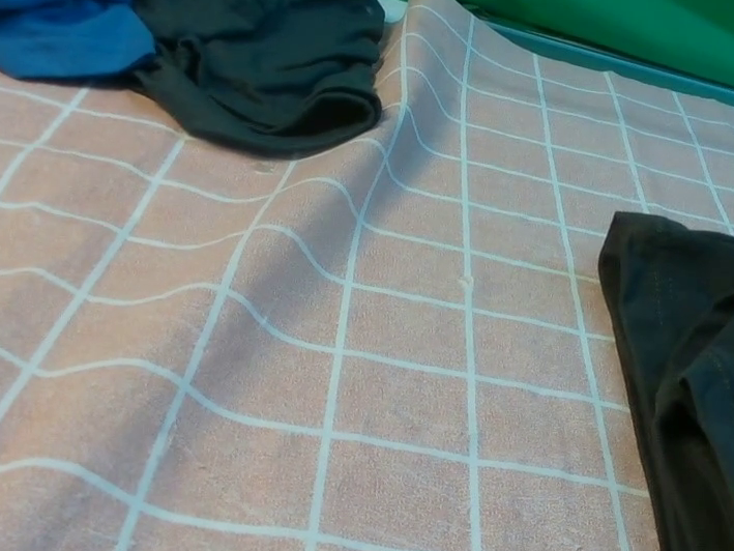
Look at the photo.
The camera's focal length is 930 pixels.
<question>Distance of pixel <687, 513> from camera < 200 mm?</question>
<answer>no</answer>
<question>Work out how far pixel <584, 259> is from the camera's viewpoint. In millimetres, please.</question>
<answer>423 mm</answer>
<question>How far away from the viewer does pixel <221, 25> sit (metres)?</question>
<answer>0.483 m</answer>
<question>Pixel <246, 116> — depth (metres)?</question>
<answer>0.448 m</answer>
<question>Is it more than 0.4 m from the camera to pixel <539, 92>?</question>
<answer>yes</answer>
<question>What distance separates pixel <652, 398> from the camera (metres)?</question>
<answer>0.336 m</answer>
